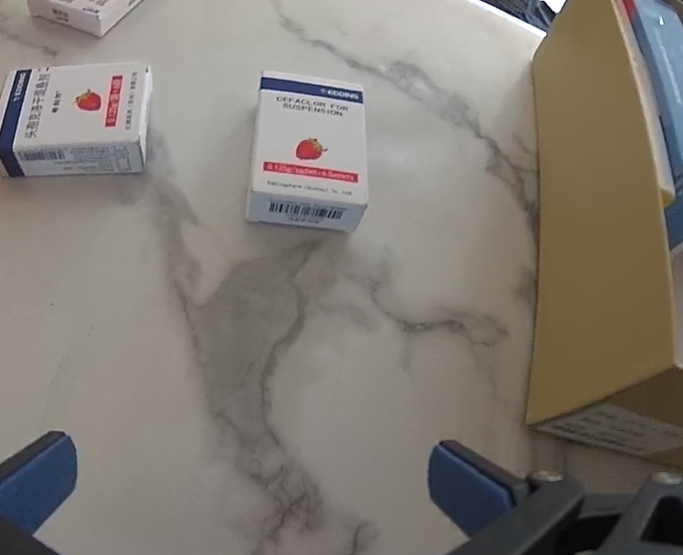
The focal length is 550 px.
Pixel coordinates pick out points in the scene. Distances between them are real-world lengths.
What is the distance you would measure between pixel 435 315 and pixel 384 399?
5.4cm

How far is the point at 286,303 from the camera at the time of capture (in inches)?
10.71

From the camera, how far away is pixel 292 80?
0.294 meters

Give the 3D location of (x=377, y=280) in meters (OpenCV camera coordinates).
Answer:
(0.019, 0.002, 0.289)

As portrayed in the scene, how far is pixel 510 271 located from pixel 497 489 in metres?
0.223

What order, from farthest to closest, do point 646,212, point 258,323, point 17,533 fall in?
point 258,323 > point 646,212 > point 17,533

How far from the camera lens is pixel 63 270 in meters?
0.251

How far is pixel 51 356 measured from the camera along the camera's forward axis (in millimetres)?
233

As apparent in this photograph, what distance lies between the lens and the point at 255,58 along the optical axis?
334 mm

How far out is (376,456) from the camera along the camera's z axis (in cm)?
25.2

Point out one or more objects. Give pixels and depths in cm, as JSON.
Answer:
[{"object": "marble table", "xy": [234, 336], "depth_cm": 25.9}, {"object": "white strawberry box", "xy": [308, 151], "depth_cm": 27.5}, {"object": "cardboard box", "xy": [597, 225], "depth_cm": 25.0}]

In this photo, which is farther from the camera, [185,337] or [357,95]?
[357,95]

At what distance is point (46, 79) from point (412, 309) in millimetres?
237

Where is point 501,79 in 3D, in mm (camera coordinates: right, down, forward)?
(122, -146, 381)

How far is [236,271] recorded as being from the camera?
0.273m

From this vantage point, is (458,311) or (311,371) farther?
(458,311)

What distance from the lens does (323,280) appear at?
28.2 centimetres

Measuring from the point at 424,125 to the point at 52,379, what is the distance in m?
0.263
